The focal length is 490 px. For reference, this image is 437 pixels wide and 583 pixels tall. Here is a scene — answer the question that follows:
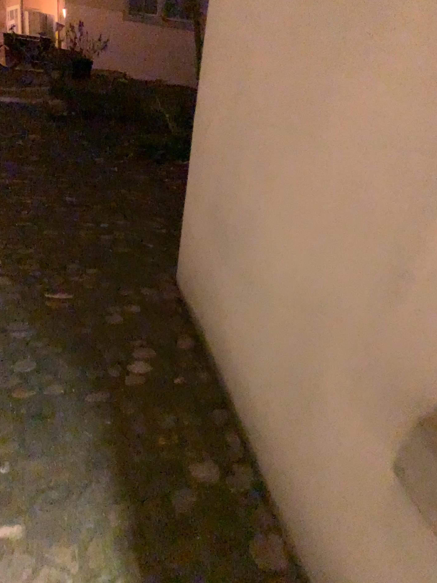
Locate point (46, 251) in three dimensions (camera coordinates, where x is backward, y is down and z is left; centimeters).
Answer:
(-274, -22, 97)

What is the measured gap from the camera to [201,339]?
217cm

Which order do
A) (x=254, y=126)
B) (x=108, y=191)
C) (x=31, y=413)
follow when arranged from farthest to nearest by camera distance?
(x=108, y=191) > (x=31, y=413) > (x=254, y=126)

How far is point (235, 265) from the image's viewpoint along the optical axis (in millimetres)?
1700

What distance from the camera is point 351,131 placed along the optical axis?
1.03 metres

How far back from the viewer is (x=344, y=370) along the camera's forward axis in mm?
1068

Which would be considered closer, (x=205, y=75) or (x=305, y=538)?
(x=305, y=538)

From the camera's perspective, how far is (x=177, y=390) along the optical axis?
1875mm

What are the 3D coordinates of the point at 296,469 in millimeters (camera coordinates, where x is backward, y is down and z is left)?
(-1308, 473, -206)

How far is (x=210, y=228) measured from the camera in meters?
1.99

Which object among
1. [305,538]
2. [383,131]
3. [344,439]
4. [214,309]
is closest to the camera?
[383,131]

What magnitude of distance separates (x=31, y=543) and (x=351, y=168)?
120 centimetres

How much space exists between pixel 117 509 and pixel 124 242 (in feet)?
6.18

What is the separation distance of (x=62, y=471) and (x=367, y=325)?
102cm

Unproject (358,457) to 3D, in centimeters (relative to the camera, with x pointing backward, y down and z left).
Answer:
(-102, 35, -29)

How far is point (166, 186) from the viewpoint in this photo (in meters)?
4.18

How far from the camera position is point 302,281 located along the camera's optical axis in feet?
4.08

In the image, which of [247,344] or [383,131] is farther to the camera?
[247,344]

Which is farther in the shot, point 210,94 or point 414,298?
point 210,94

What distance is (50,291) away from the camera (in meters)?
2.36

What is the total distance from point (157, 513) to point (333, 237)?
0.90m

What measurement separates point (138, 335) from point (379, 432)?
136cm

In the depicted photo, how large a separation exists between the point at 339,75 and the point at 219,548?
4.01ft
